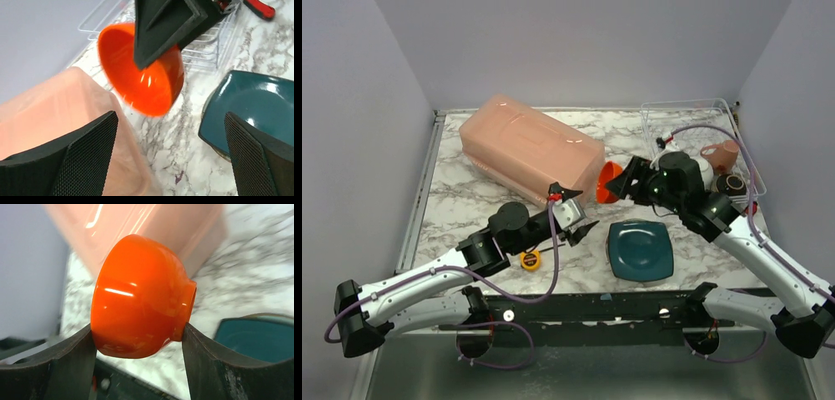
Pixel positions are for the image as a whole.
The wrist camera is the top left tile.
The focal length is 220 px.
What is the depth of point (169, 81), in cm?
20.3
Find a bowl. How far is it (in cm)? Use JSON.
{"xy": [142, 75], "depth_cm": 26.1}
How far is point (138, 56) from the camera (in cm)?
18.8
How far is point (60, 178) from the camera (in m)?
0.079
